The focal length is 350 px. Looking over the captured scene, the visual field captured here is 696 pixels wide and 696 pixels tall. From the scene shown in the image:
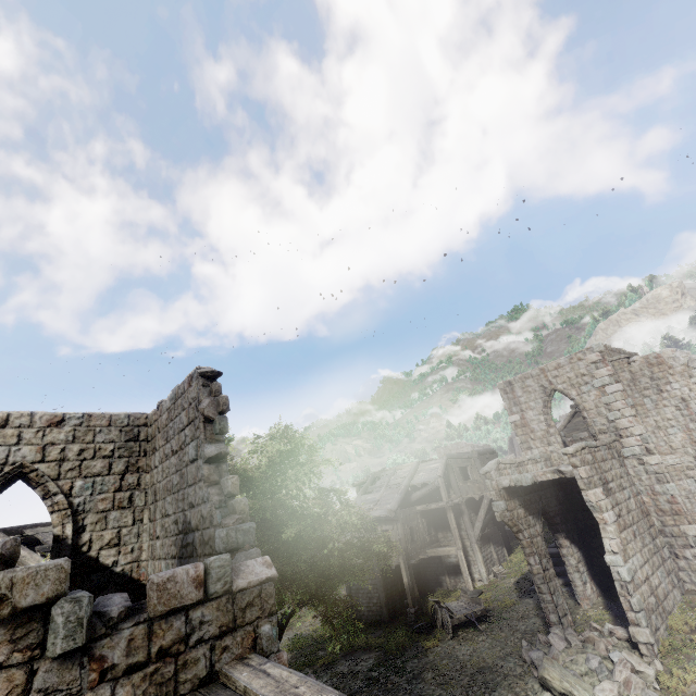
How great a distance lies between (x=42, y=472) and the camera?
8047 millimetres

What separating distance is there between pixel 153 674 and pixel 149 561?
534 centimetres

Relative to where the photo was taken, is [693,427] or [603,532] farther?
[693,427]

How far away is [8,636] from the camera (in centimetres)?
331

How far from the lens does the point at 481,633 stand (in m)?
16.2

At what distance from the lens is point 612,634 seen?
12398 mm

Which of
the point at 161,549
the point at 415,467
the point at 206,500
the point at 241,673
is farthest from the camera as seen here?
the point at 415,467

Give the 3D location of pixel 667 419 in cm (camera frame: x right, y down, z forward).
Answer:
(1435, 320, 1564)

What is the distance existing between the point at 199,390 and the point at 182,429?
113 centimetres

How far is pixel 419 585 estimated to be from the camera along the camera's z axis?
25.2 metres

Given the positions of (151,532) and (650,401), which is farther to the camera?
(650,401)

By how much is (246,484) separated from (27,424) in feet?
20.6

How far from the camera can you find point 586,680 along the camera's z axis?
1079cm

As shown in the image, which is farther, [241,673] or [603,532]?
[603,532]

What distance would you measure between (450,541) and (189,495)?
23.6 m

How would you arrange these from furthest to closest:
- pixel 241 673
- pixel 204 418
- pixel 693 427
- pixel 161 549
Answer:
1. pixel 693 427
2. pixel 161 549
3. pixel 204 418
4. pixel 241 673

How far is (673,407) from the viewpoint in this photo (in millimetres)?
15516

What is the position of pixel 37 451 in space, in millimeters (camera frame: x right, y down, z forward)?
(-7256, 2427, 8133)

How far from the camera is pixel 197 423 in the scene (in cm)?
710

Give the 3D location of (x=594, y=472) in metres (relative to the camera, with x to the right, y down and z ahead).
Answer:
(9.95, 5.03, 14.05)

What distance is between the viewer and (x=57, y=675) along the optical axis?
11.2 ft

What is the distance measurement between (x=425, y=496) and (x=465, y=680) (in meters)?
11.9

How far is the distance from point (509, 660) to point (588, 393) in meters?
12.3
